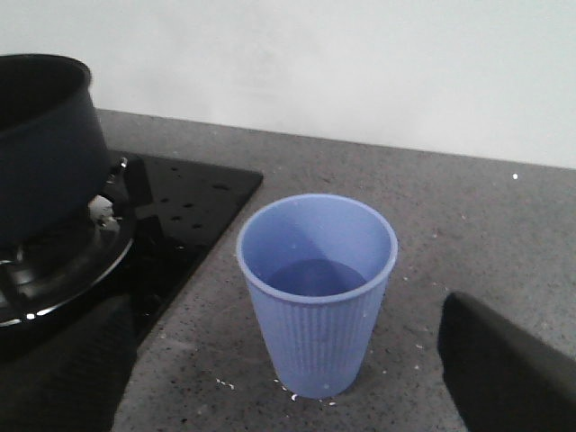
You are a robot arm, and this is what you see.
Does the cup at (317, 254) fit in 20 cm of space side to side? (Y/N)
Y.
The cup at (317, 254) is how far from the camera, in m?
The camera is 0.276 m from the cup at (317, 254).
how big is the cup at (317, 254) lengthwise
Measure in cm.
Approximately 11.3 cm.
